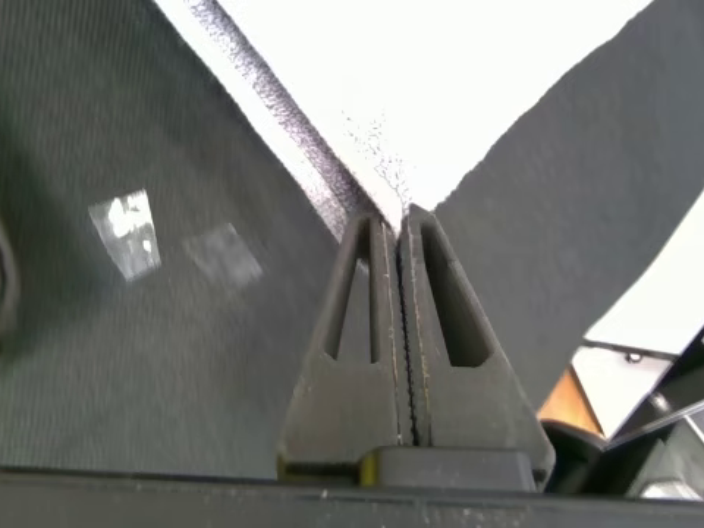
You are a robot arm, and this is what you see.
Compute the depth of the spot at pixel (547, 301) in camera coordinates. 0.275 m, roughly.
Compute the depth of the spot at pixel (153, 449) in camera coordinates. 0.172 m, roughly.
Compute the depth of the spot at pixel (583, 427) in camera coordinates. 0.357 m, roughly.
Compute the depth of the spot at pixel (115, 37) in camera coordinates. 0.165 m, roughly.
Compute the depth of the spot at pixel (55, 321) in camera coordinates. 0.157 m, roughly.
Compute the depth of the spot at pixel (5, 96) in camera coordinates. 0.150 m, roughly.
